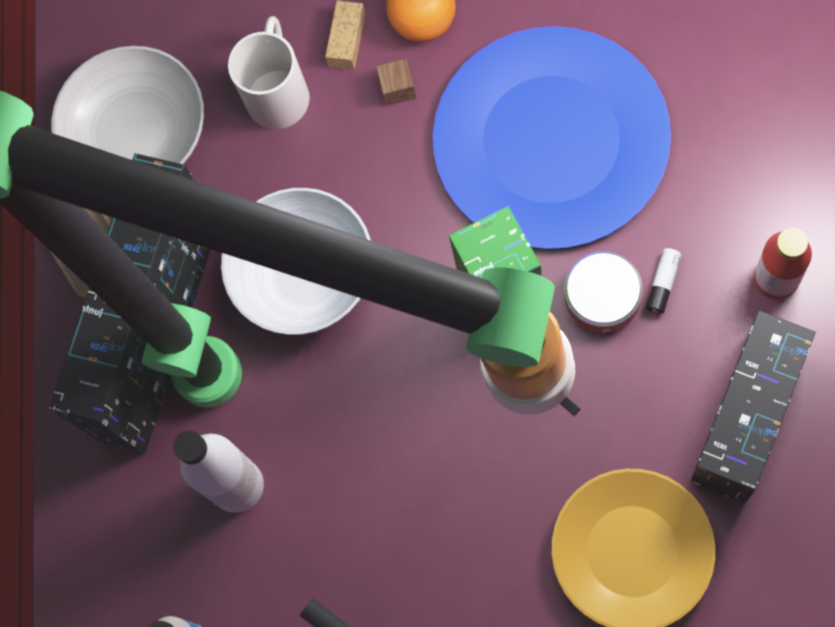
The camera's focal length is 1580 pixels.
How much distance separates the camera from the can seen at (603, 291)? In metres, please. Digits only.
1.72

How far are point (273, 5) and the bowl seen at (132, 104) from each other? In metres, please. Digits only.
0.21

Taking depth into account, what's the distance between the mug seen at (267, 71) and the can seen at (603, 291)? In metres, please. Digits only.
0.48

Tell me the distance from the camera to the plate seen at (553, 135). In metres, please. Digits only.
1.81

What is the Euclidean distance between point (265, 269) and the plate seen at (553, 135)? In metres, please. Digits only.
0.36

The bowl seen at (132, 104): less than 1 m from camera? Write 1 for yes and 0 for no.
0

